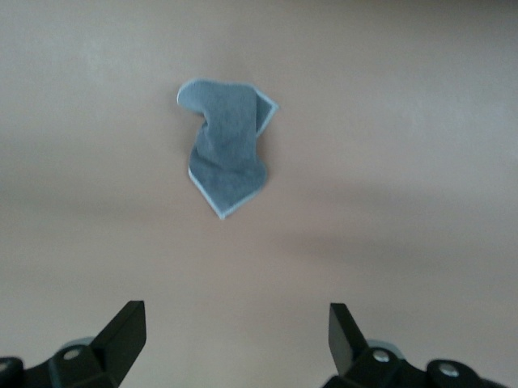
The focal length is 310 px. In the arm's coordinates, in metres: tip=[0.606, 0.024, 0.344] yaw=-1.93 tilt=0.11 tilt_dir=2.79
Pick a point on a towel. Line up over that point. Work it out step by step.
Towel: at (218, 145)
Going straight down, the gripper lands at: (251, 186)
Error right in the picture ≈ -0.039 m
Error up in the picture ≈ 0.068 m
Picture right, in the arm's axes = (cos(yaw), sin(yaw)) = (cos(-1.93), sin(-1.93)) = (-0.352, -0.936)
Picture up, in the arm's axes = (-sin(yaw), cos(yaw)) = (0.936, -0.352)
Move = error right · picture right + error up · picture up = -0.039 · (-0.352, -0.936) + 0.068 · (0.936, -0.352) = (0.077, 0.013) m
New position = tip + move = (0.606, 0.024) + (0.077, 0.013) = (0.683, 0.037) m
Distance to move = √(0.077² + 0.013²) = 0.078 m
Lined up already (within 0.02 m)? 0.078 ≥ 0.02, so no
